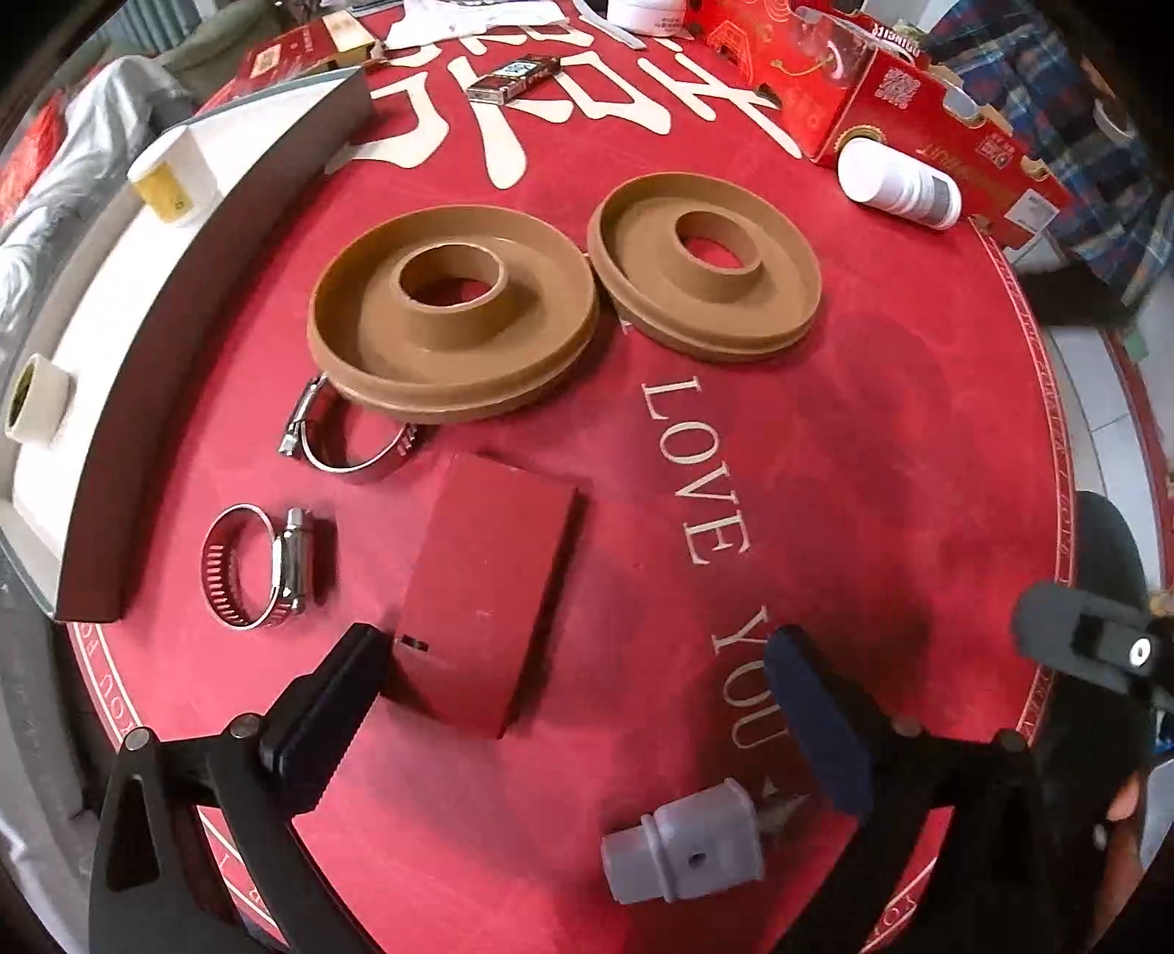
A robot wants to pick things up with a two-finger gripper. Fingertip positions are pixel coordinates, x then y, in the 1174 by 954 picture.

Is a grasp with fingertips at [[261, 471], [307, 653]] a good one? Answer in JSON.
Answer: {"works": true}

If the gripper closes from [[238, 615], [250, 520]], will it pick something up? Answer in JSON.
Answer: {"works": false, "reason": "too_narrow"}

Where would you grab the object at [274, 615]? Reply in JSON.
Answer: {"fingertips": [[178, 545], [384, 593]]}

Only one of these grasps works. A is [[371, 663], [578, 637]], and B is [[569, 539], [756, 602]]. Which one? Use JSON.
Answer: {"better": "A", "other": "finger_hits_object"}

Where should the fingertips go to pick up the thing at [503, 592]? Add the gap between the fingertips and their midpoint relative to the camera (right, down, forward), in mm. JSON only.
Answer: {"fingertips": [[383, 562], [583, 627]], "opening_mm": 56, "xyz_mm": [-25, 24, 112]}

